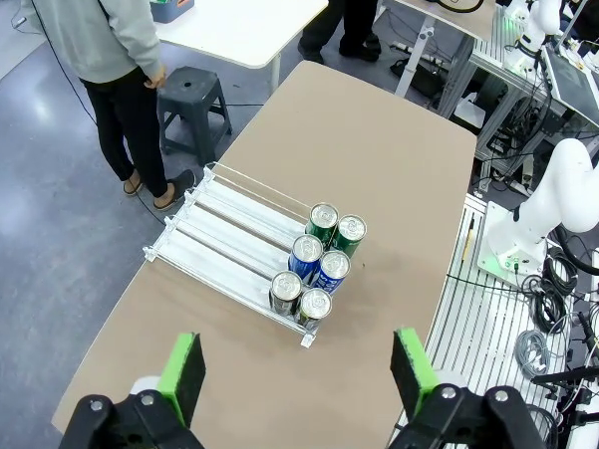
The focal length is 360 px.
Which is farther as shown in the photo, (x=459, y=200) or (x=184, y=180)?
(x=184, y=180)

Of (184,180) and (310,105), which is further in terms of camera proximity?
(184,180)

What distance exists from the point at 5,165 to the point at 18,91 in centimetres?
80.9

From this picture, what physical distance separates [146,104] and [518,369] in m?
1.465

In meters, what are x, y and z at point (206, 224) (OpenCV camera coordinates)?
(-0.198, 0.000, 0.749)

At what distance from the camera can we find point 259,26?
44.46 inches

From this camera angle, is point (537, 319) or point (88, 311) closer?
point (537, 319)

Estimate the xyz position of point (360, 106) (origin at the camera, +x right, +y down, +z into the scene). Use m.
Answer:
(0.174, -0.339, 0.981)

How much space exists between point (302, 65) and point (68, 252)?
1443mm

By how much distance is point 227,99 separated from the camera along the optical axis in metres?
2.193

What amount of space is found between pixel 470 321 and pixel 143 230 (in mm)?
1500

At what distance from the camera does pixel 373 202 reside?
0.833 meters

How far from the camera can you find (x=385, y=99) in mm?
1011

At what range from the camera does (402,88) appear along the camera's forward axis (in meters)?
1.897

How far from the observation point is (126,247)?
1.623 meters

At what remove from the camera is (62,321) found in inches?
55.07

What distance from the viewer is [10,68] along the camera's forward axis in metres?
2.168

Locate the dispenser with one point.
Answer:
(215, 234)
